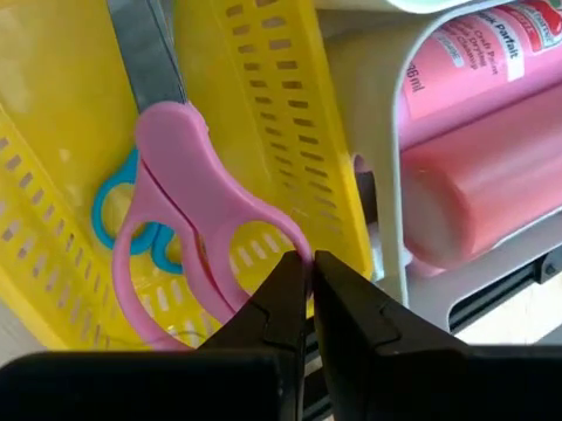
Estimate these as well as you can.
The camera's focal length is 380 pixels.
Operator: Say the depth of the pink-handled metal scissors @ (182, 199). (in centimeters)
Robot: 9.7
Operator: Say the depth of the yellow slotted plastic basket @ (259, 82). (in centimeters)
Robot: 15.0
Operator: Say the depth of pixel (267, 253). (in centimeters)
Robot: 18.0
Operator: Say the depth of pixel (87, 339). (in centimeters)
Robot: 13.1
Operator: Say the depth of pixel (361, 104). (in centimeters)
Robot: 11.6
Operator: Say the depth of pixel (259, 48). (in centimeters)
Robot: 13.8
